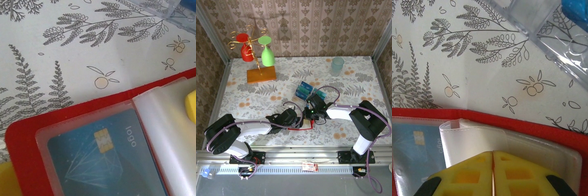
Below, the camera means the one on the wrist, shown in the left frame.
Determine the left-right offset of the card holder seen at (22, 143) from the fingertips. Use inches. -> left: 1.7
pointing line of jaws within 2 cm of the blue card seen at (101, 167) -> Yep.
